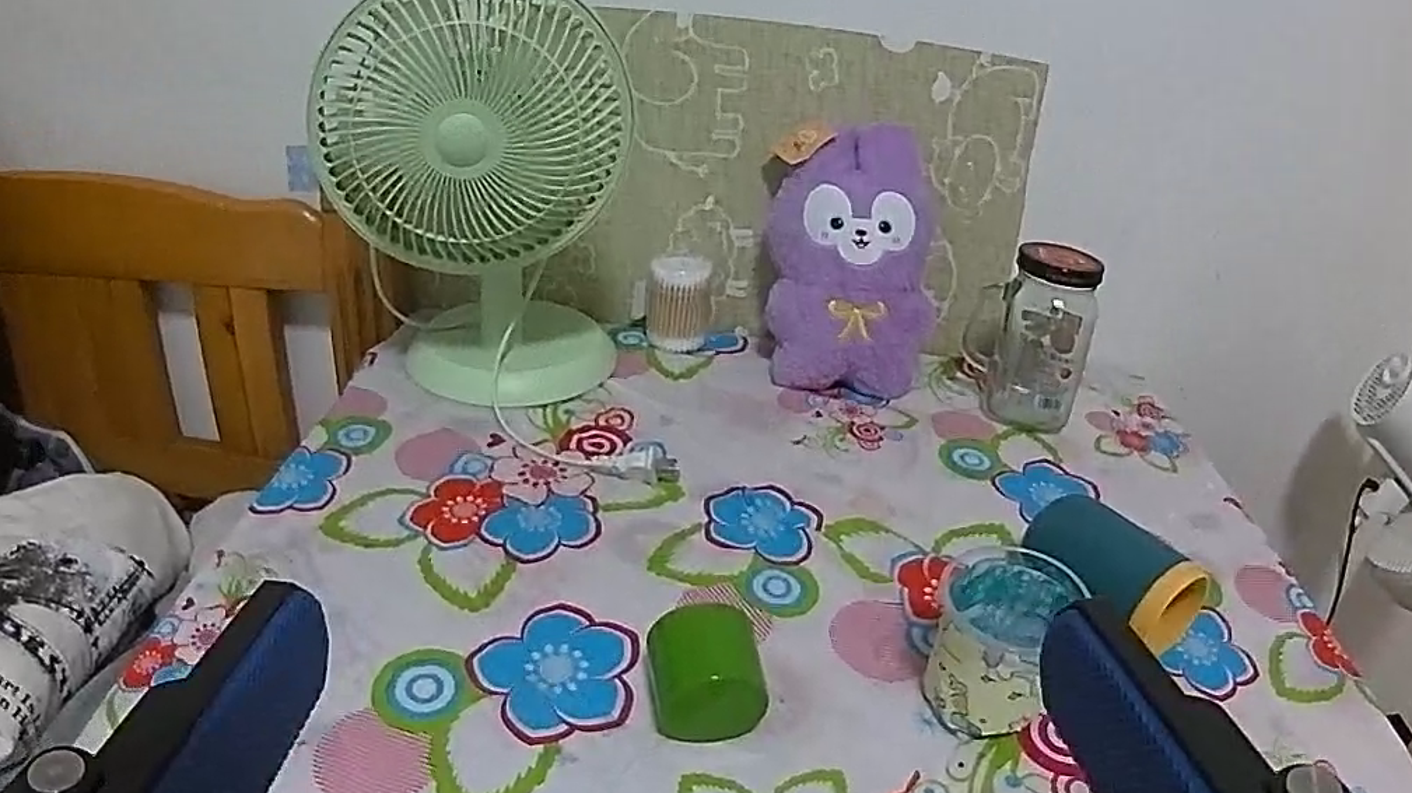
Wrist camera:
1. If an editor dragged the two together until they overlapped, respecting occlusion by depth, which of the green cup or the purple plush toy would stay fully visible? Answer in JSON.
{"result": "the green cup"}
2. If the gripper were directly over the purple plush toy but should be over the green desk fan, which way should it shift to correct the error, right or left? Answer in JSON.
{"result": "left"}
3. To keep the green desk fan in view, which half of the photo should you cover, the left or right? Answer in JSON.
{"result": "right"}
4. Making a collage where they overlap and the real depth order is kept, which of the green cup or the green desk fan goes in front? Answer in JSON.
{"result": "the green cup"}
